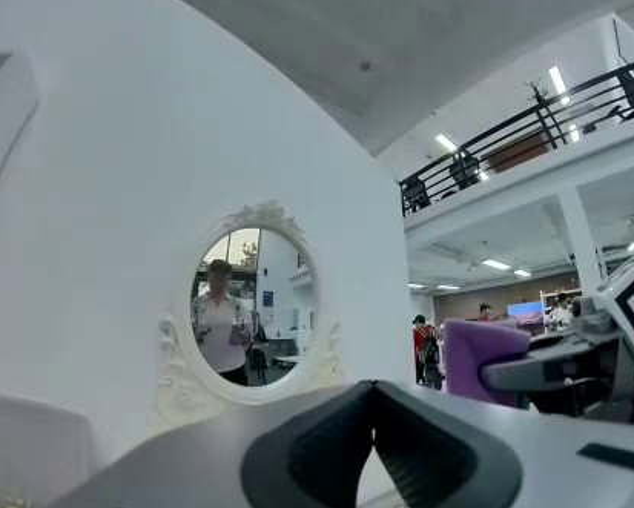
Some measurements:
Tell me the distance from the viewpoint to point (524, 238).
301.5 cm
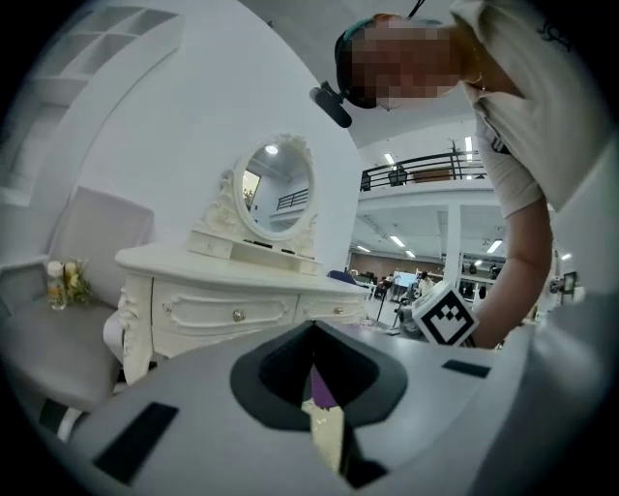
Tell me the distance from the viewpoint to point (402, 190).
255.3 cm
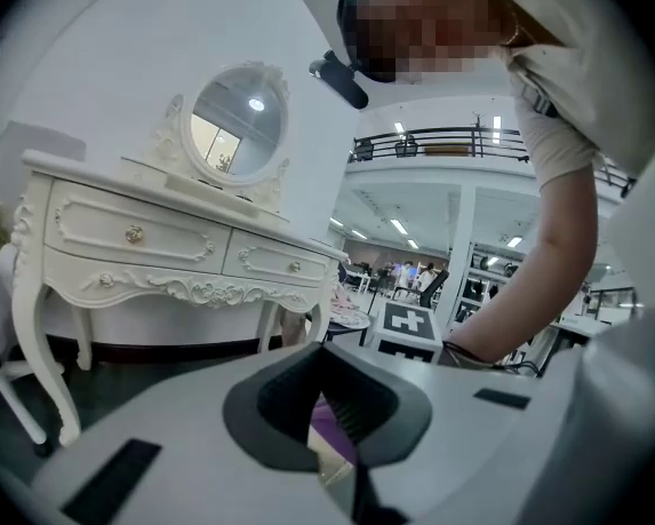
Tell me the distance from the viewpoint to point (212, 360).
75.7 cm
